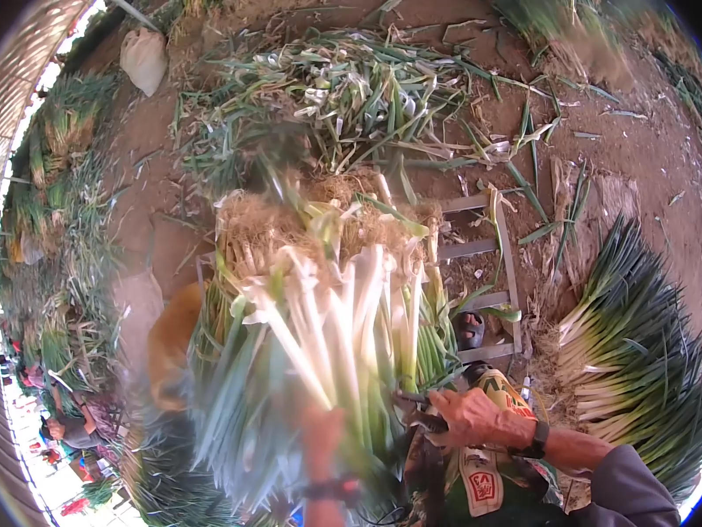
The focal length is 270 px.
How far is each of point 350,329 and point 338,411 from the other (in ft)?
0.540

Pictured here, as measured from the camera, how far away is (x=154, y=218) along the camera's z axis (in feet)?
4.528

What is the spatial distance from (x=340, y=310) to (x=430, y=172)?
82.3 cm

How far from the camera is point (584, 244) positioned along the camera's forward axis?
897 millimetres

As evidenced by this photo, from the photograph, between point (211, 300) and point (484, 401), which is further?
point (211, 300)

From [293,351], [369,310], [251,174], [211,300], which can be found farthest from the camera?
[251,174]

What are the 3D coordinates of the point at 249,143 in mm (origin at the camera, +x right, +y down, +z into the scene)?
(-459, -549, 1082)

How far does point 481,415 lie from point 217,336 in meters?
0.633

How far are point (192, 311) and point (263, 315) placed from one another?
767mm

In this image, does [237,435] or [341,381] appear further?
[237,435]

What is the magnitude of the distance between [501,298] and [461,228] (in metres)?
0.380

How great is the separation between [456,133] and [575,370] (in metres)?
1.119

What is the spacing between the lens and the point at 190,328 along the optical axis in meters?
0.913

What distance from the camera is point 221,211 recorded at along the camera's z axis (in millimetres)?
718

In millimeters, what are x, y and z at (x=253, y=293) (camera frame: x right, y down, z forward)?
(-183, 55, 481)

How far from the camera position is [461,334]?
1.013 metres

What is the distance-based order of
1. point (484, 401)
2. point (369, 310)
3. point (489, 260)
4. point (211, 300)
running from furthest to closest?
point (489, 260) → point (211, 300) → point (369, 310) → point (484, 401)

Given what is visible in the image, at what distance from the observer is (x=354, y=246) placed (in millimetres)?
541

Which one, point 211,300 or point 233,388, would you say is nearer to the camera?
point 233,388

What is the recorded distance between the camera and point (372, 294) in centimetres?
54.6

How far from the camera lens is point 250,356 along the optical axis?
570 millimetres

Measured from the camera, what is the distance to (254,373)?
567 millimetres

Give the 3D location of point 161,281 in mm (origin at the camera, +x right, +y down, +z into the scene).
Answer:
(-1160, 97, 1362)
